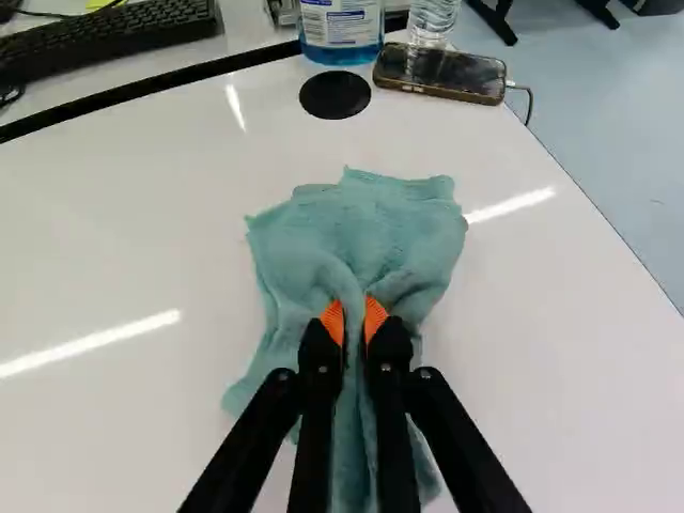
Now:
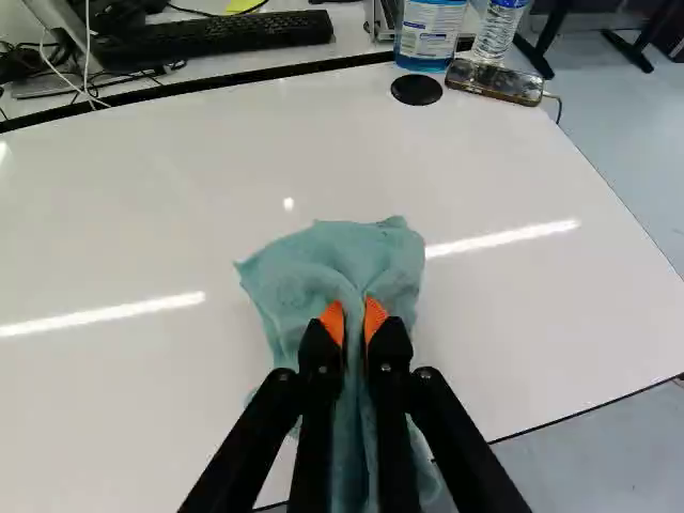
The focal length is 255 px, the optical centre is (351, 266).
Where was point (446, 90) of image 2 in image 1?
[375, 91]
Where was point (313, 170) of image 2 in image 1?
[183, 244]
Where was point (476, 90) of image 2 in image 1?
[415, 88]
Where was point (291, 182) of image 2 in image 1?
[147, 269]
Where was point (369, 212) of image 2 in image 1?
[263, 309]
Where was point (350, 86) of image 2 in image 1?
[243, 97]
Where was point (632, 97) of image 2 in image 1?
[599, 58]
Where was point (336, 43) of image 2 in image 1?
[225, 35]
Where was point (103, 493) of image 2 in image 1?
out of view
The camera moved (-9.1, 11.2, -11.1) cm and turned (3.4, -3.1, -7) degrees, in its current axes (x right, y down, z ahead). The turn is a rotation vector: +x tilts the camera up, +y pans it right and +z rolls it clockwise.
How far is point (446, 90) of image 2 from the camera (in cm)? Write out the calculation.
In image 1: (375, 91)
Lens distortion: small
Without the rotation = (375, 91) rotated by (-3.4, 3.1, 7) degrees = (408, 116)
Shift in x = 408 - 446 = -38 px
Pixels from centre = 408 - 351 = 57 px
Depth = (focal length * move right - pixels from centre * move ahead) / shift = (255 * (-9.1) - 57 * (-11.1)) / (-38) = (-2320.5 - (-632.7)) / (-38) = -1687.8 / (-38) = 44.4 cm
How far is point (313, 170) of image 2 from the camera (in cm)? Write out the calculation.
In image 1: (183, 244)
Lens distortion: small
Without the rotation = (183, 244) rotated by (-3.4, 3.1, 7) degrees = (206, 241)
Shift in x = 206 - 313 = -107 px
Pixels from centre = 206 - 351 = -145 px
Depth = (focal length * move right - pixels from centre * move ahead) / shift = (255 * (-9.1) - (-145) * (-11.1)) / (-107) = (-2320.5 - 1609.5) / (-107) = -3930 / (-107) = 36.7 cm
